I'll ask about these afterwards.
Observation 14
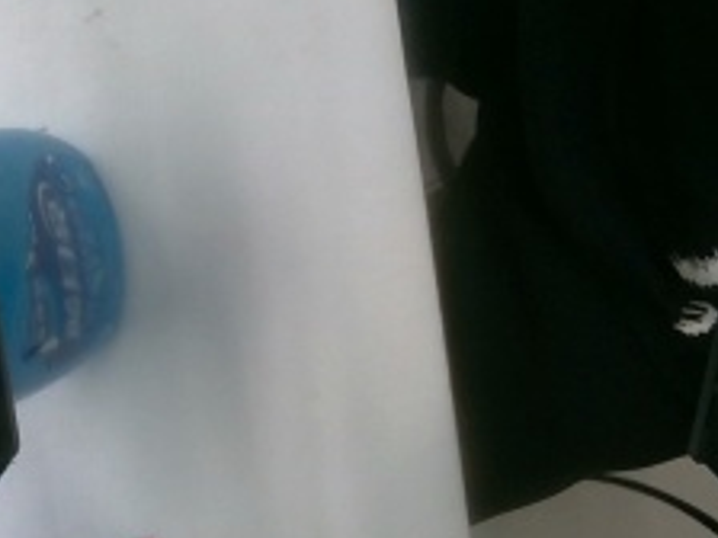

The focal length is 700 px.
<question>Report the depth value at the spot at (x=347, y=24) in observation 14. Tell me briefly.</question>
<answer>About 28.9 centimetres from the camera.</answer>
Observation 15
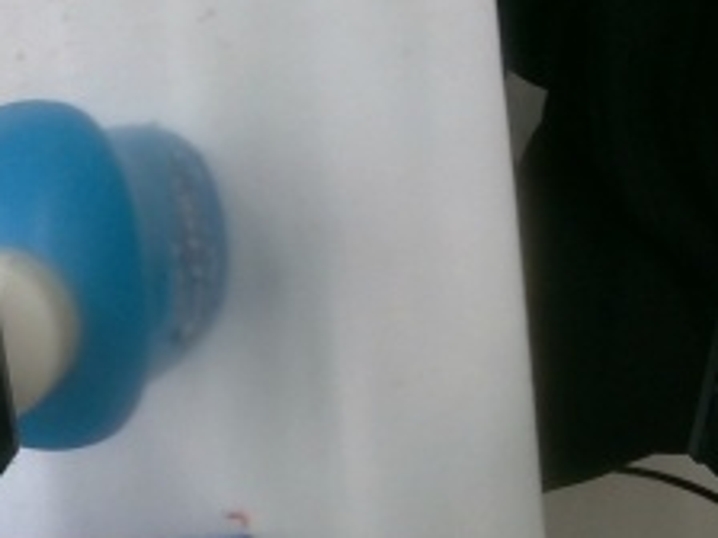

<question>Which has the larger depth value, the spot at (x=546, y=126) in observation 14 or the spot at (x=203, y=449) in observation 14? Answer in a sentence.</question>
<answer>The spot at (x=546, y=126) in observation 14 is further away.</answer>
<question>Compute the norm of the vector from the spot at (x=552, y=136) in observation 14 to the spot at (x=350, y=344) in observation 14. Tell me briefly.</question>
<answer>Estimated: 16.9 centimetres.</answer>
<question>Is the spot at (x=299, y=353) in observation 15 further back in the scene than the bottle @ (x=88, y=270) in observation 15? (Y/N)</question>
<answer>Y</answer>
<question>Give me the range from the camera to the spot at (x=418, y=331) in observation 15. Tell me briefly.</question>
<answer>About 32.2 centimetres from the camera.</answer>
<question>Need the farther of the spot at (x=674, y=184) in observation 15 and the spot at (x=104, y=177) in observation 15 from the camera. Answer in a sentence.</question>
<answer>The spot at (x=674, y=184) in observation 15 is more distant.</answer>
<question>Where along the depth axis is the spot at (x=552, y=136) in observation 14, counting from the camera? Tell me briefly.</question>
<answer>Depth: 38.5 centimetres.</answer>
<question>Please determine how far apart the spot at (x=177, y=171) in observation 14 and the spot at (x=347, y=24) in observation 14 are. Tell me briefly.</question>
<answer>About 9.3 centimetres, straight-line.</answer>
